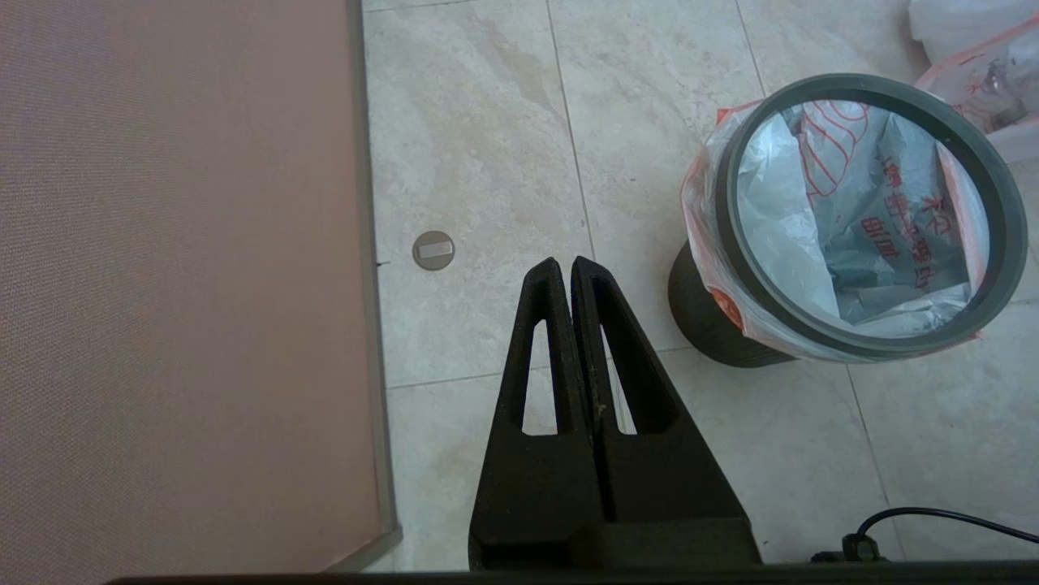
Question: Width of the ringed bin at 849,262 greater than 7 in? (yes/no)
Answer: Yes

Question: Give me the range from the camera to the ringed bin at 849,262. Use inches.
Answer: Approx. 21.3 in

